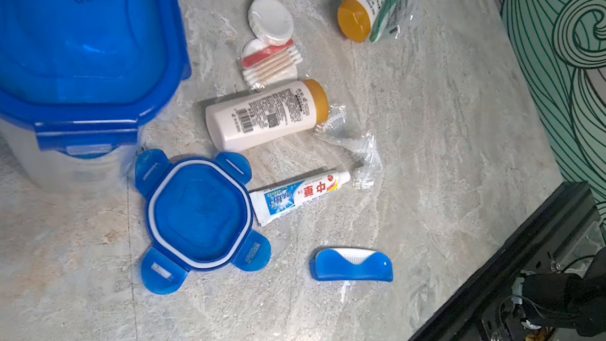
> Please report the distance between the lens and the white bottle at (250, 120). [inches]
About 12.3 in.
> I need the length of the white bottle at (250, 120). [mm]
About 117 mm.
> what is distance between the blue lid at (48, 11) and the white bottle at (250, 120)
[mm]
About 191 mm.
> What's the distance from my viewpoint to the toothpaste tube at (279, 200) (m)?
About 0.324 m.
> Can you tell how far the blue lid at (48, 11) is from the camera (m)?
About 0.129 m.
